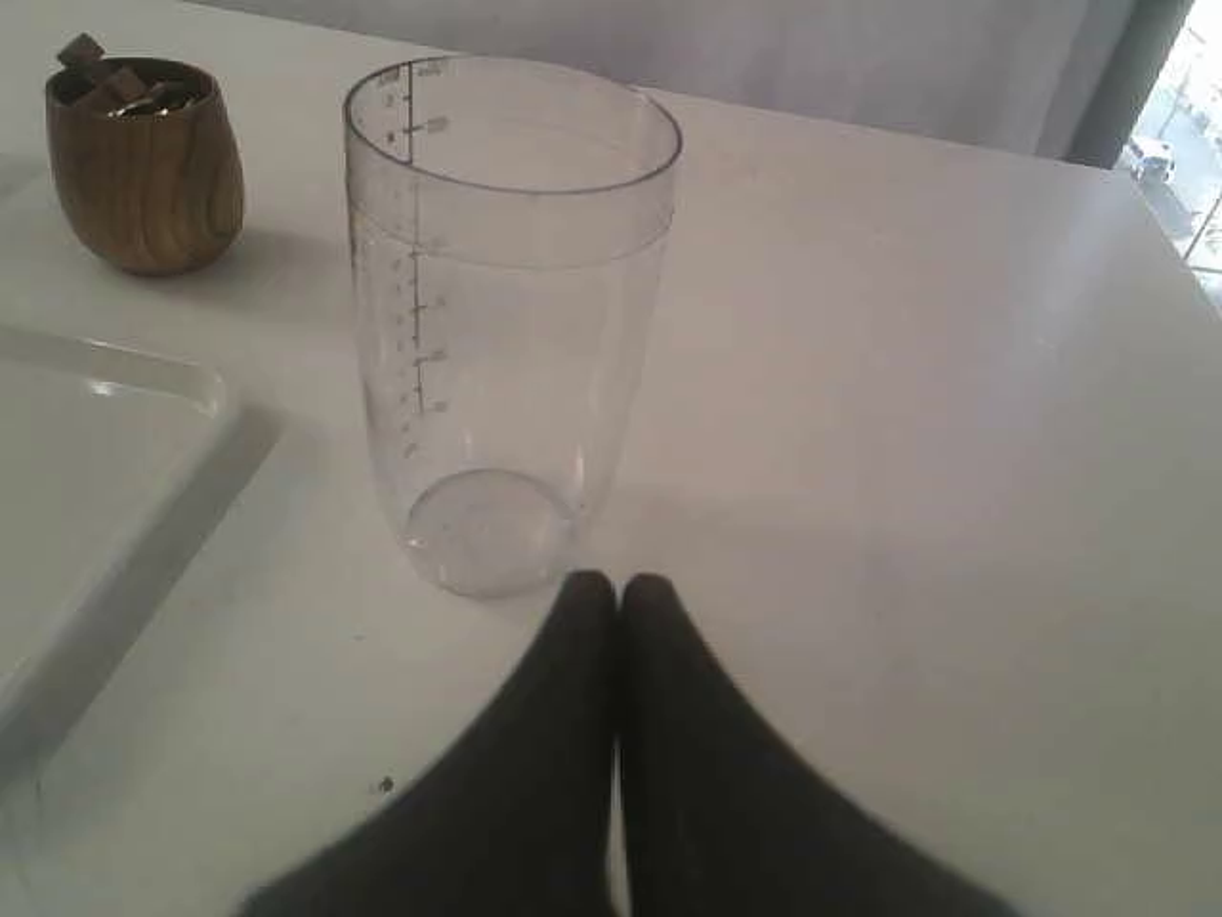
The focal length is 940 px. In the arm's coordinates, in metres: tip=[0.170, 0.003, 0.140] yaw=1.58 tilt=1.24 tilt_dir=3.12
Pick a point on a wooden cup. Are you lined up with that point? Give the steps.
Wooden cup: pixel (144, 165)
Where the gripper would land if it went straight down: below the picture
Offset right in the picture ≈ -0.181 m
Offset up in the picture ≈ 0.295 m
Picture right, in the arm's axes = (cos(yaw), sin(yaw)) = (cos(1.58), sin(1.58)) = (-0.009, 1.000)
Picture up, in the arm's axes = (-sin(yaw), cos(yaw)) = (-1.000, -0.009)
Move = offset right × picture right + offset up × picture up = -0.181 × (-0.009, 1.000) + 0.295 × (-1.000, -0.009) = (-0.293, -0.184) m
Goal = tip + move = (0.170, 0.003) + (-0.293, -0.184) = (-0.123, -0.181) m
Distance to move = √((-0.293)² + (-0.184)²) = 0.346 m
Lined up (within 0.02 m)? 0.346 ≥ 0.02, so no
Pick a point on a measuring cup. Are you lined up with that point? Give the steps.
Measuring cup: pixel (503, 316)
Where the gripper would land if it went straight down: below the picture
Offset right in the picture ≈ -0.024 m
Offset up in the picture ≈ 0.124 m
Picture right, in the arm's axes = (cos(yaw), sin(yaw)) = (cos(1.58), sin(1.58)) = (-0.009, 1.000)
Picture up, in the arm's axes = (-sin(yaw), cos(yaw)) = (-1.000, -0.009)
Move = offset right × picture right + offset up × picture up = -0.024 × (-0.009, 1.000) + 0.124 × (-1.000, -0.009) = (-0.124, -0.025) m
Goal = tip + move = (0.170, 0.003) + (-0.124, -0.025) = (0.046, -0.022) m
Distance to move = √((-0.124)² + (-0.025)²) = 0.126 m
Lined up (within 0.02 m)? 0.126 ≥ 0.02, so no
